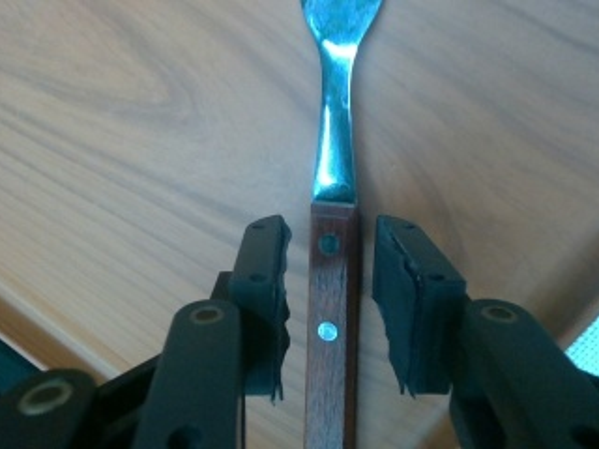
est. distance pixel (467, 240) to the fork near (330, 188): 4.4 cm
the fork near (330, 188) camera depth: 9.5 cm
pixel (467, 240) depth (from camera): 11.2 cm
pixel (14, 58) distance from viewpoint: 14.6 cm
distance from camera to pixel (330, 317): 9.8 cm
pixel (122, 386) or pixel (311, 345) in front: pixel (122, 386)
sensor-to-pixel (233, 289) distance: 7.4 cm
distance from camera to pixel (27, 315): 17.0 cm
